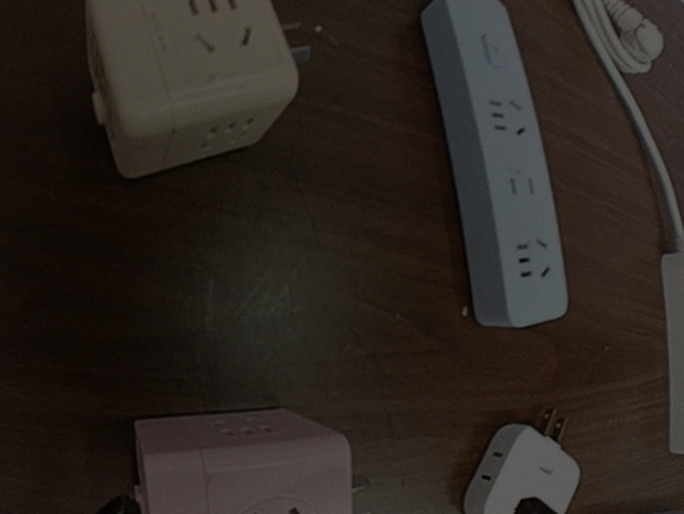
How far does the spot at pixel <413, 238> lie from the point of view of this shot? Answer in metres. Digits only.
0.224
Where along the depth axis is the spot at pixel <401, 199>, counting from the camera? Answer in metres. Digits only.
0.224
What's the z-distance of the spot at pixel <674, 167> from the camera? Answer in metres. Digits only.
0.356
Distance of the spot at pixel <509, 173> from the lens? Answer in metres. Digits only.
0.219
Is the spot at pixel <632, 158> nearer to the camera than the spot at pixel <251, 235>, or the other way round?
spot at pixel <251, 235>
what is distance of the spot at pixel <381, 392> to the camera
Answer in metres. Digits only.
0.207
